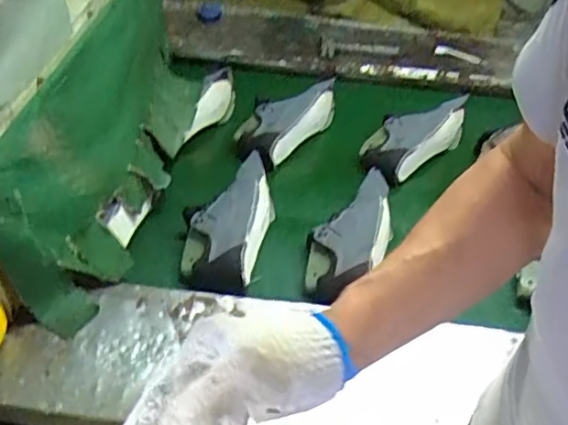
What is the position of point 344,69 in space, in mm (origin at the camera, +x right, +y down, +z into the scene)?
(144, -343, 1453)

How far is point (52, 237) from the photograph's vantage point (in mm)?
885

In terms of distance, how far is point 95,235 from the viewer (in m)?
0.967

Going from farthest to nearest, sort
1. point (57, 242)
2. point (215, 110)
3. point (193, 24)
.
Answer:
1. point (193, 24)
2. point (215, 110)
3. point (57, 242)

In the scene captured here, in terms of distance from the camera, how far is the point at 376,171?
1146 mm

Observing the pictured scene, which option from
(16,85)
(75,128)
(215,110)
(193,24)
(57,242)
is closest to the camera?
(16,85)

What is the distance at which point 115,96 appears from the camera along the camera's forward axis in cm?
111.4

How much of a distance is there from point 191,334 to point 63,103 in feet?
1.319

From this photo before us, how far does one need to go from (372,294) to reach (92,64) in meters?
0.754

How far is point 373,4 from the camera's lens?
206.1 cm

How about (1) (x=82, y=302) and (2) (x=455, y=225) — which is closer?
(2) (x=455, y=225)

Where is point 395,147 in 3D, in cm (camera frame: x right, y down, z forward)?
(22.5, -13.0, 122.5)

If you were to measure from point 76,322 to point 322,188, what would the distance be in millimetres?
563

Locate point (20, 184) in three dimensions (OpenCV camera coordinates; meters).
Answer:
(-0.357, -0.038, 0.824)

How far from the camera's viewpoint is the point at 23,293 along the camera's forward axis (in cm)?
86.5

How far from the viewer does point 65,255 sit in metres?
0.905

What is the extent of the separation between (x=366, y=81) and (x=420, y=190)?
1.043 ft

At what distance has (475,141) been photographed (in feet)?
4.419

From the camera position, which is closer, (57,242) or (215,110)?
(57,242)

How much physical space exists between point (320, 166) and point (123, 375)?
0.647 m

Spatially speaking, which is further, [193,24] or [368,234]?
[193,24]

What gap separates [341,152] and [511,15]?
1.384 m

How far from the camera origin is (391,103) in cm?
143.4
